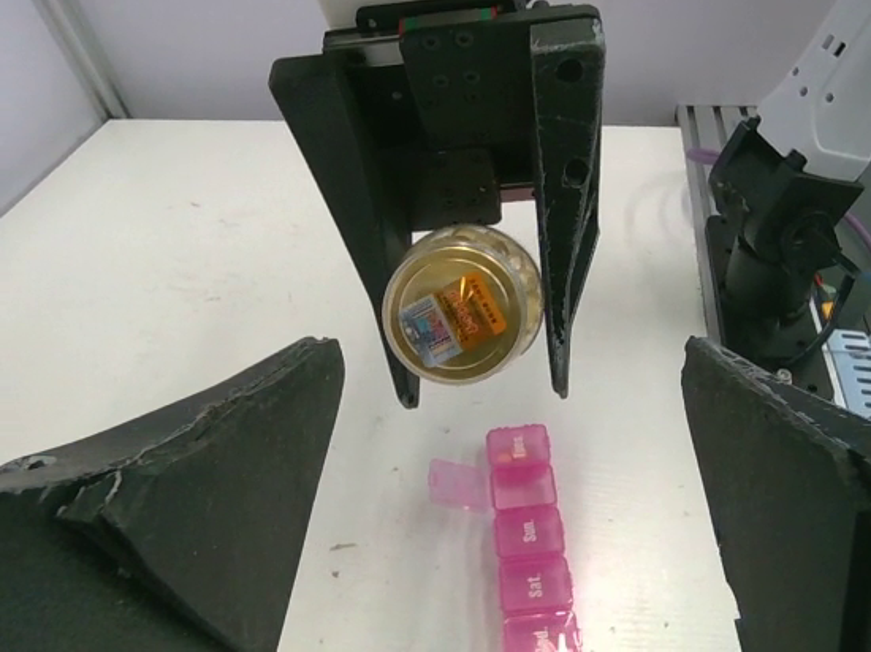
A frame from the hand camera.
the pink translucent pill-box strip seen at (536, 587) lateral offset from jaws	Right by 1.5 centimeters
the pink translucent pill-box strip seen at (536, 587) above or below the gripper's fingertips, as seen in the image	Below
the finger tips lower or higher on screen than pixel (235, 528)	Higher
